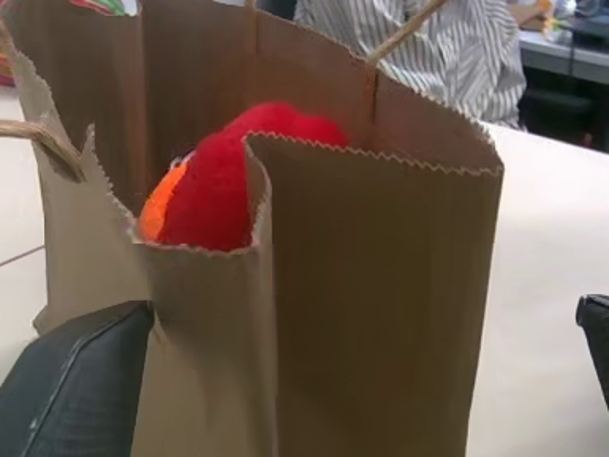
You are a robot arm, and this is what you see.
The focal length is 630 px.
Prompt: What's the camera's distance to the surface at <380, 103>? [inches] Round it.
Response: 6 in.

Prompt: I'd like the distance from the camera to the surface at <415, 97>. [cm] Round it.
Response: 13 cm.

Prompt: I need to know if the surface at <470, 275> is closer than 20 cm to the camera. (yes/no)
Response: Yes.

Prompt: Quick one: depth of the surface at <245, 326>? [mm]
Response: 92 mm.

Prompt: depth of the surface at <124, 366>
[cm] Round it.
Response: 8 cm.

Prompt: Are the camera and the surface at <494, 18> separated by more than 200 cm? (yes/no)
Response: No.

